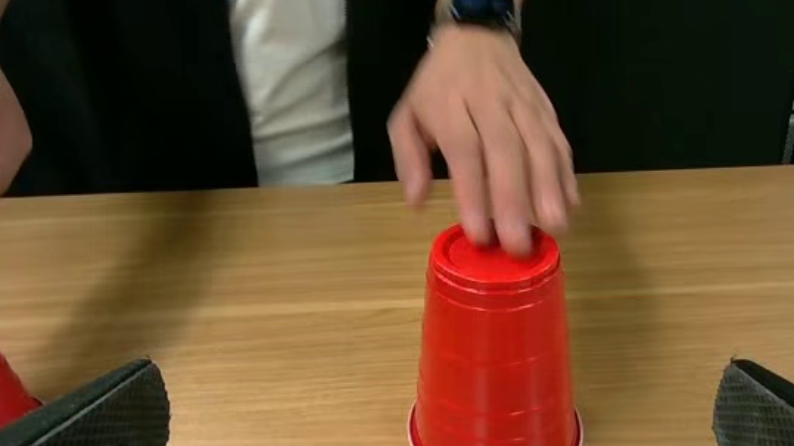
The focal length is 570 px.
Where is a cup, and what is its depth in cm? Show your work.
Position in the image: (495, 427)
Endpoints: (420, 361), (568, 367)
Apparent size = sqrt((568 - 420)^2 + (367 - 361)^2) = 148 px
Physical size: about 7.4 cm
Depth = focal length * physical size / apparent size = 570 * 7.4 / 148 = 28.5 cm
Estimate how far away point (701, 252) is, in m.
0.48
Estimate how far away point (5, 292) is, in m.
0.47
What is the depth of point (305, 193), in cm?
62.6
